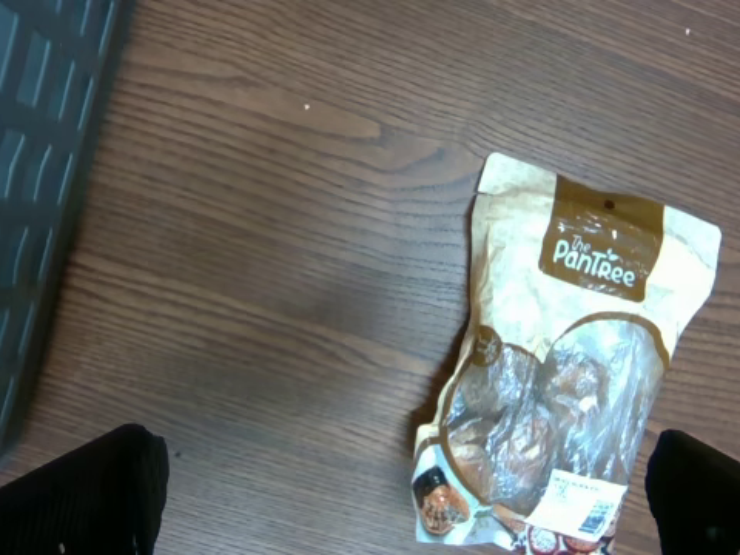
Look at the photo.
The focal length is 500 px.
(1) In the gripper's own coordinates, how far up or down is the grey basket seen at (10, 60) from its approach axis? A rough figure will do. Use a full sentence.
Solution: In the wrist camera image, the vertical offset of the grey basket from the gripper's pointing line is 64 mm up.
(2) remaining gripper advance to the grey basket? A rough figure will do. Use a full sentence.
Solution: The forward distance from the fingertips along the gripper's axis to the grey basket is 118 mm.
(3) Please report the distance between the fingertips and the snack bag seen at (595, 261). A rough figure will do. Reply in plain English.
Solution: Straight-line range from the fingertips to the snack bag: 230 mm.
(4) Say whether the arm needs to shift left or right to align with the grey basket. Use a full sentence.
Solution: With the gripper as reference, the grey basket sits to the left.
